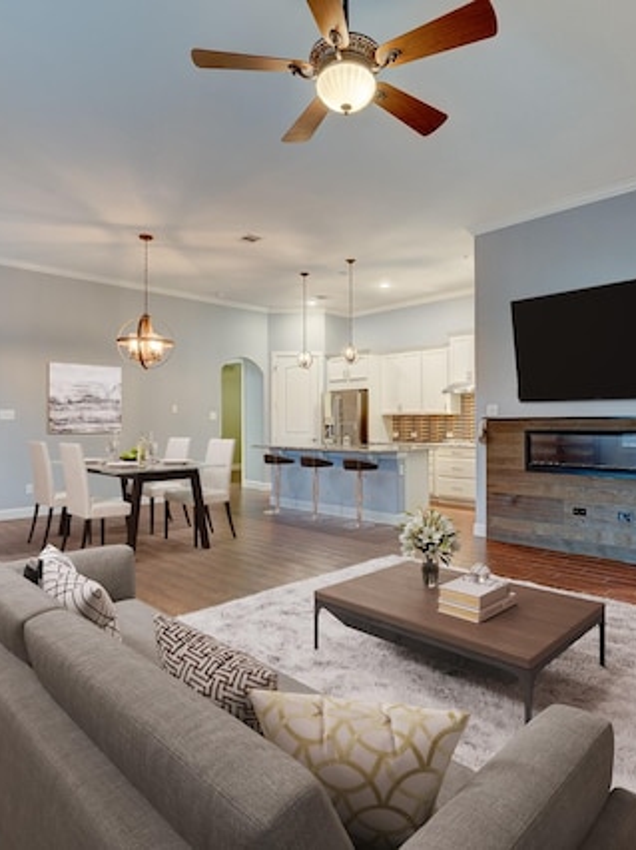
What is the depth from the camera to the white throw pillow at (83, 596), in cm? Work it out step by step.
Edge pixels: (38, 558), (117, 624)
Actual size parallel to the image plane ≈ 31.2 cm
Size in pixels = √((117 − 38)² + (624 − 558)²) = 103 px
Focal length ≈ 560 px
Depth = focal length × actual size / size in pixels = 560 × 31.2 / 103 = 169.6 cm
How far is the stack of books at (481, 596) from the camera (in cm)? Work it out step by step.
Edge pixels: (438, 597), (515, 602)
Actual size parallel to the image plane ≈ 34.5 cm
Size in pixels = √((515 − 438)² + (602 − 597)²) = 77 px
Depth = focal length × actual size / size in pixels = 560 × 34.5 / 77 = 250.9 cm
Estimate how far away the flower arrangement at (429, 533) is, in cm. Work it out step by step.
Edge pixels: (398, 536), (458, 536)
Actual size parallel to the image plane ≈ 29.3 cm
Size in pixels = 458 − 398 = 60 px
Depth = focal length × actual size / size in pixels = 560 × 29.3 / 60 = 273.5 cm
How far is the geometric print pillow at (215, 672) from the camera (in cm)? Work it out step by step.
Edge pixels: (156, 615), (271, 690)
Actual size parallel to the image plane ≈ 27.4 cm
Size in pixels = √((271 − 156)² + (690 − 615)²) = 137 px
Depth = focal length × actual size / size in pixels = 560 × 27.4 / 137 = 112.0 cm
